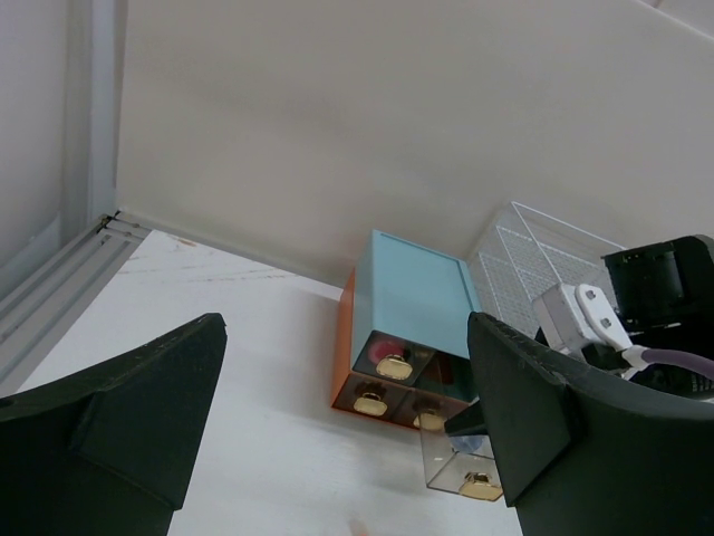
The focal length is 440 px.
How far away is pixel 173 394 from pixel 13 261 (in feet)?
2.36

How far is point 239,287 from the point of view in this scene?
0.67m

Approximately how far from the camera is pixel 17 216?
0.62 m

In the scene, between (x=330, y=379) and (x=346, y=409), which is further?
(x=330, y=379)

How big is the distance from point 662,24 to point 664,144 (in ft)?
0.55

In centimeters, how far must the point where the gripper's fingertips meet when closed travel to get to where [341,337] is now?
48.2

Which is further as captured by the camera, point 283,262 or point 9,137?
point 283,262

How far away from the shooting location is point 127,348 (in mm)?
513

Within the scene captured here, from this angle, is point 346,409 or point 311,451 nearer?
point 311,451

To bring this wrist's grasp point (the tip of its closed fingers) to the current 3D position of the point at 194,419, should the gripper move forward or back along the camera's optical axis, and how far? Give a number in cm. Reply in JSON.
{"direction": "back", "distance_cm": 2.7}

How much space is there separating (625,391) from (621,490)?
0.070 ft

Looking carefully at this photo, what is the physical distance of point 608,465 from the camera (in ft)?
0.21

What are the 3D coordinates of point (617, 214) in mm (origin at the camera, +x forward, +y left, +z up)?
(709, -421, 97)

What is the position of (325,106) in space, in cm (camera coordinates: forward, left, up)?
(63.0, 5.1, 24.3)

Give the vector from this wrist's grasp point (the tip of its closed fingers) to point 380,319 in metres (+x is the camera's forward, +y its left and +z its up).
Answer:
(0.343, -0.029, -0.035)

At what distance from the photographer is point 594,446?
67 millimetres

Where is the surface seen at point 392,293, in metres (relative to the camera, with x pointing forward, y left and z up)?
(0.546, -0.040, -0.023)

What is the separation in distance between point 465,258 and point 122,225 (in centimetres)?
58.1

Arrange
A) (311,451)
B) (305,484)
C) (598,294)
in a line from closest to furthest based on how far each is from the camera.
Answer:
(598,294), (305,484), (311,451)

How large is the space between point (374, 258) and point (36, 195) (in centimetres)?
52.1

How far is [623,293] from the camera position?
0.33 m

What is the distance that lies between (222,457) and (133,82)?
1.733 ft

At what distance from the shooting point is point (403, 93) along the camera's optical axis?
617 mm

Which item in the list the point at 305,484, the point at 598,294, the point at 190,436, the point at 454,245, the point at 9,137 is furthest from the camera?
the point at 454,245

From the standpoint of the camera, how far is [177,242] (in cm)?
70.3

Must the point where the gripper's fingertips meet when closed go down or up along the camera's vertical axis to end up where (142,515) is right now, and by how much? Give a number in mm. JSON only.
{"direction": "down", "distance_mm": 36}

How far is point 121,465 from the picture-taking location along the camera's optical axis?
0.281 ft
